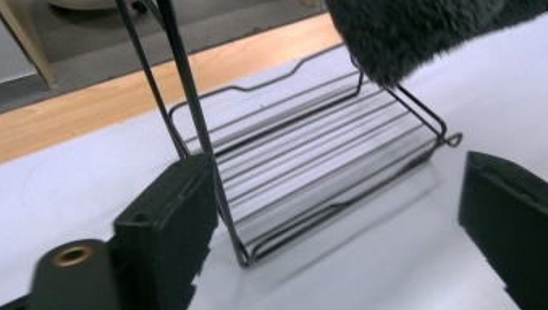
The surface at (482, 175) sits 0.082 m from the camera.
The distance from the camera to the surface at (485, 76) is 0.398 m.
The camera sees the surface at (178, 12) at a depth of 1.629 m.
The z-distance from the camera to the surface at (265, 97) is 0.374 m.
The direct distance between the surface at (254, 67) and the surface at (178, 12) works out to 1.382 m.
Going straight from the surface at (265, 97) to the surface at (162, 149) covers 0.118 m.
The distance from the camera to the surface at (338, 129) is 0.342 m.
